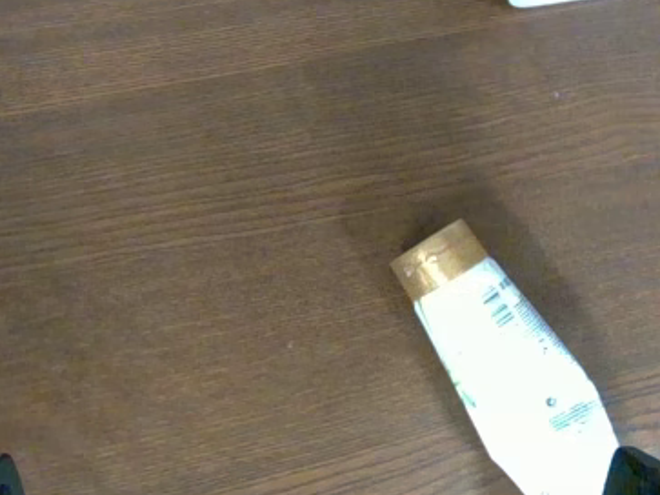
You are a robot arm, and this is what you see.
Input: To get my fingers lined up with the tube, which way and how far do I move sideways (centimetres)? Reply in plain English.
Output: The left/right gap between the gripper fingers and the tube measures 10.7 cm right.
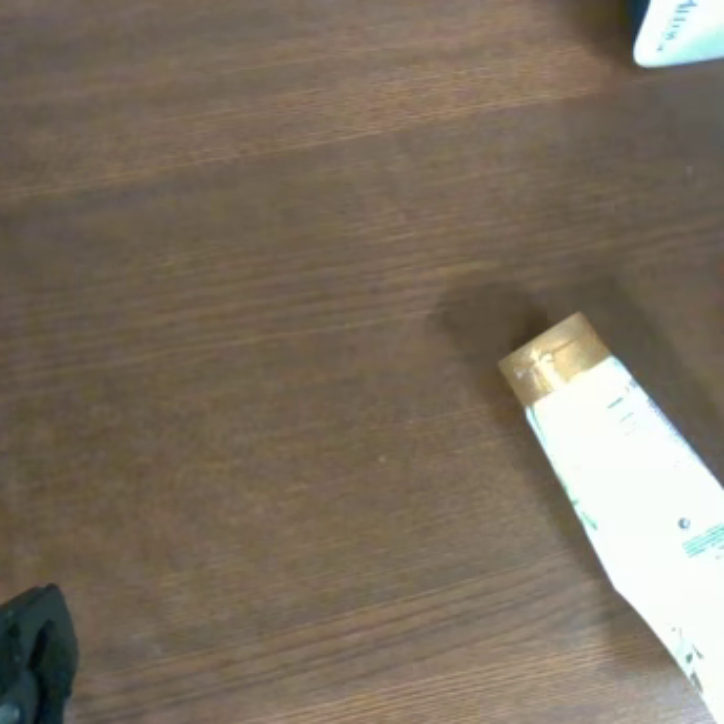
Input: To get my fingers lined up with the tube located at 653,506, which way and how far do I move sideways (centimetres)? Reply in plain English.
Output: The left/right gap between the gripper fingers and the tube located at 653,506 measures 10.7 cm right.
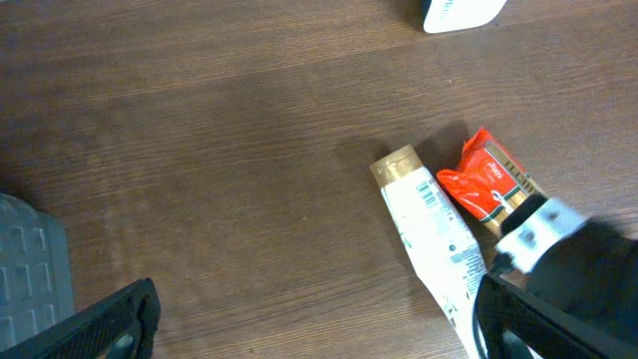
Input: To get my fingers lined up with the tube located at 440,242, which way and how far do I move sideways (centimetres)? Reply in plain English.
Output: The left/right gap between the gripper fingers and the tube located at 440,242 measures 11.4 cm right.
